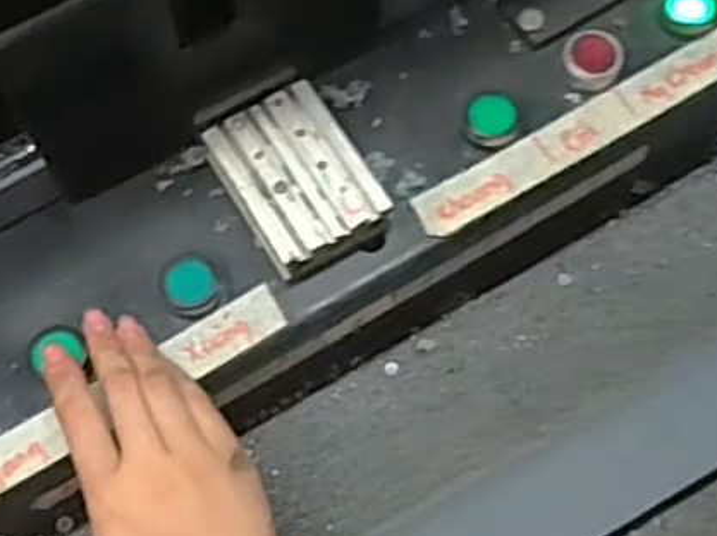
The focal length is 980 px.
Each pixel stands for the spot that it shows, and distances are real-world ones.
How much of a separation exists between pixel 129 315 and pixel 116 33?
0.133 meters

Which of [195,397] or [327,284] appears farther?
[327,284]

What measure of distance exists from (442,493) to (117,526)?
7.18 inches

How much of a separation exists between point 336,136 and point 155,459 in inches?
6.75

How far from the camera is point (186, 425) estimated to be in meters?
0.414

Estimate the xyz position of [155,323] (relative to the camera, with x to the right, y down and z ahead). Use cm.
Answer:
(-9.5, 2.6, 45.4)

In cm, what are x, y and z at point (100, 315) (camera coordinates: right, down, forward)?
(-11.9, 2.2, 44.7)

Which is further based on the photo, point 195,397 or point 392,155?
point 392,155

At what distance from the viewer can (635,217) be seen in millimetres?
571

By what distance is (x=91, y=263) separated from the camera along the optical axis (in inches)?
18.30

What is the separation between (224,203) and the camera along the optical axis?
1.567ft

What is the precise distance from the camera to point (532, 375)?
528mm

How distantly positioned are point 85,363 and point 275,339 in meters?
0.088

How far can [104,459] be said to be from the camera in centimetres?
40.2

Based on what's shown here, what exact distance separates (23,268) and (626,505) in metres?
0.320

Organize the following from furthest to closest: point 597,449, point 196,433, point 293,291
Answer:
point 597,449 > point 293,291 > point 196,433

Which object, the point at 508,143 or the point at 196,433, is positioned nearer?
the point at 196,433

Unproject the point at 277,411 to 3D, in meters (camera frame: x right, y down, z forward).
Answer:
(-0.043, 0.077, 0.523)

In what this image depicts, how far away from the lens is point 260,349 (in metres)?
0.455

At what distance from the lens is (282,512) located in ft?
1.650

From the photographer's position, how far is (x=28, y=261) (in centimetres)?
46.6

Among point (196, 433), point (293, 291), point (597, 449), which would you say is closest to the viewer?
point (196, 433)

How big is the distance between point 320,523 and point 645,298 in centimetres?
21.5
